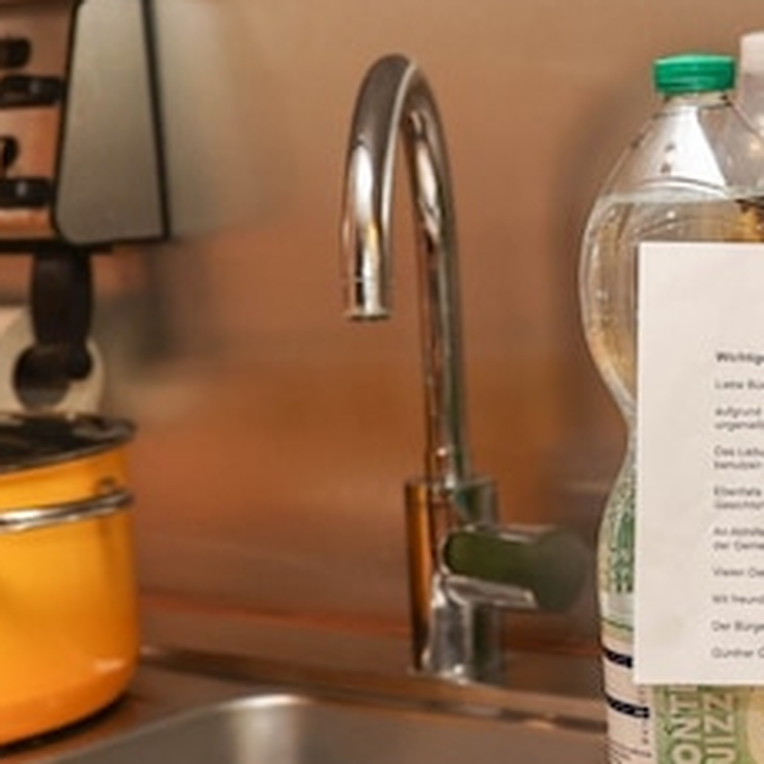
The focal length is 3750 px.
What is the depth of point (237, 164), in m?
1.908
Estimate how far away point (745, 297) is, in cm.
126.3
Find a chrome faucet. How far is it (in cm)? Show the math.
Pixel: (446, 486)
Opposite edges: (373, 68), (493, 679)
Size in the image = sqrt((493 - 373)^2 + (679 - 68)^2) = 623 px
Physical size: about 28.8 cm
Distance = focal length * physical size / size in the image = 3750 * 28.8 / 623 = 173.4 cm
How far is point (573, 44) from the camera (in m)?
1.780
